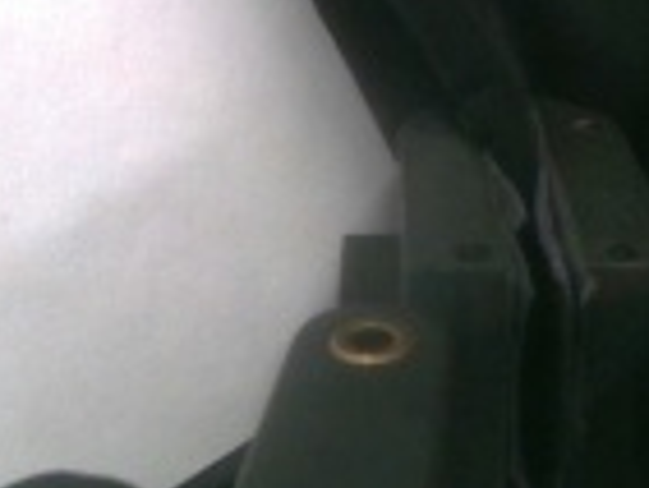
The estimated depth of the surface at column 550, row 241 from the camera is 85 mm.
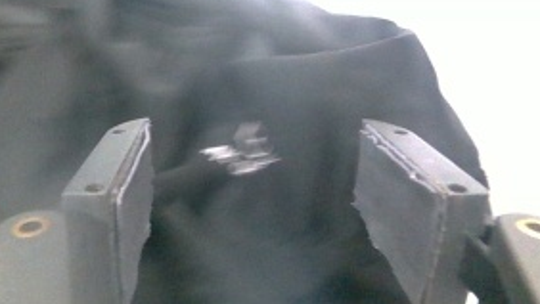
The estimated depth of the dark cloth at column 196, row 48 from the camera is 205 mm.
